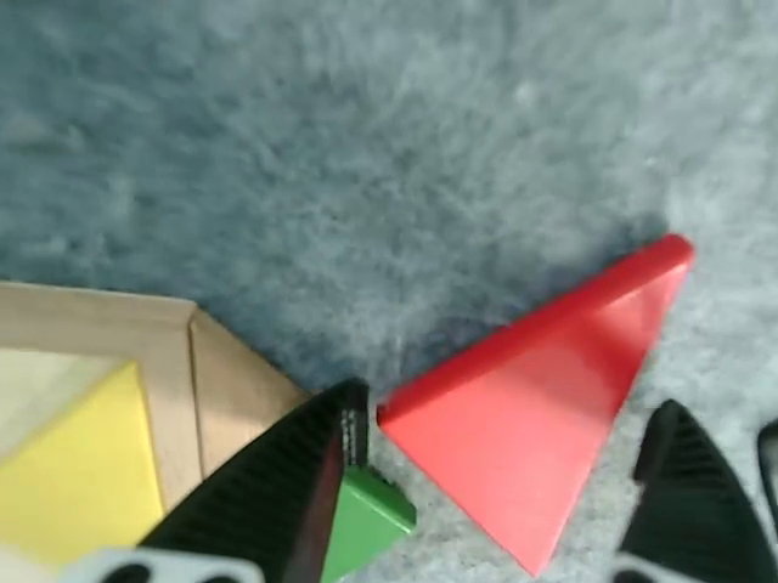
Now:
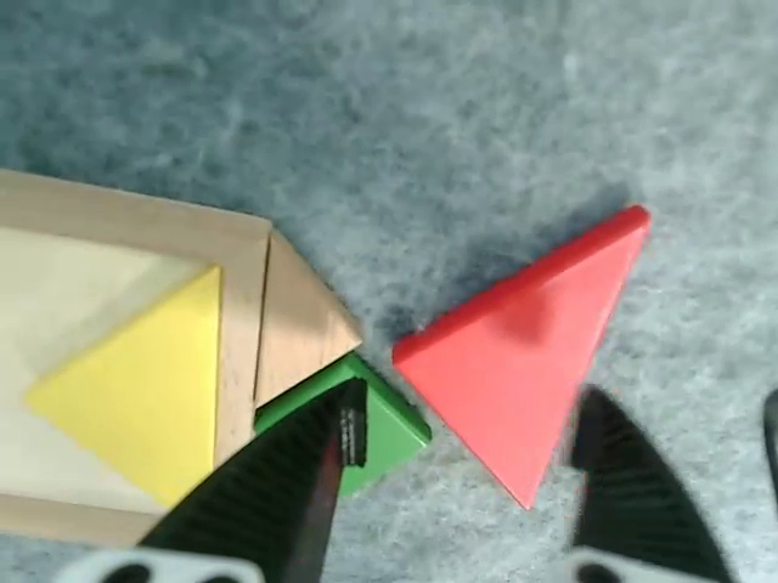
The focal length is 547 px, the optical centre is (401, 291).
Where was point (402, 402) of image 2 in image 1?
[379, 482]
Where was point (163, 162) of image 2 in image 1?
[58, 246]
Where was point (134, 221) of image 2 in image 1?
[27, 321]
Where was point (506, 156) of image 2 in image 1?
[460, 208]
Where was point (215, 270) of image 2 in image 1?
[131, 366]
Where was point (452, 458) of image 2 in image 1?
[444, 536]
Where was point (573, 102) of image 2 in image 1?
[535, 138]
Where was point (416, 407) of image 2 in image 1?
[396, 485]
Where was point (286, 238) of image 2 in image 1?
[215, 319]
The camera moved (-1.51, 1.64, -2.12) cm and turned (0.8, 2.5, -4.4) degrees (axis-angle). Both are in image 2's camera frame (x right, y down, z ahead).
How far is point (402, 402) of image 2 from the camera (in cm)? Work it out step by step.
In image 1: (379, 482)
Lens distortion: small
Without the rotation = (379, 482) rotated by (-0.8, -2.5, 4.4) degrees = (340, 488)
Parallax in y = 488 - 402 = 86 px
Pixels from centre = 488 - 291 = 197 px
Depth = (focal length * move down - pixels from centre * move ahead) / parallax = (547 * 1.64 - 197 * (-2.12)) / 86 = (897.08 - (-417.64)) / 86 = 1314.72 / 86 = 15.3 cm
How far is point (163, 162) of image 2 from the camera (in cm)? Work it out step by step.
In image 1: (58, 246)
Lens distortion: small
Without the rotation = (58, 246) rotated by (-0.8, -2.5, 4.4) degrees = (29, 225)
Parallax in x = 29 - 163 = -134 px
Pixels from centre = 29 - 401 = -372 px
Depth = (focal length * move right - pixels from centre * move ahead) / parallax = (547 * (-1.51) - (-372) * (-2.12)) / (-134) = (-825.97 - 788.64) / (-134) = -1614.61 / (-134) = 12.0 cm
